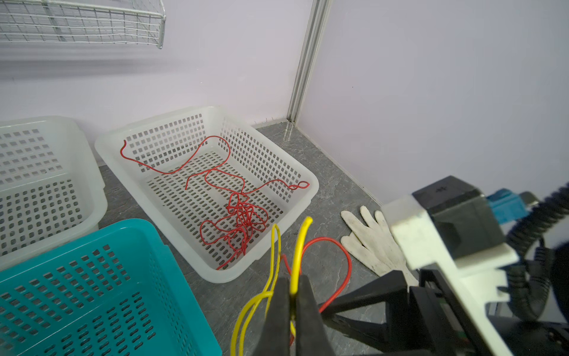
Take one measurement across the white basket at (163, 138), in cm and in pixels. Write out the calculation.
Actual span ≈ 26.9 cm
Edges: (152, 220), (256, 131)
Apparent span = √((256 − 152)² + (220 − 131)²) = 137 px
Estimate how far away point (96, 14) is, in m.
0.224
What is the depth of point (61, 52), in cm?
33.6
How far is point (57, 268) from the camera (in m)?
0.232
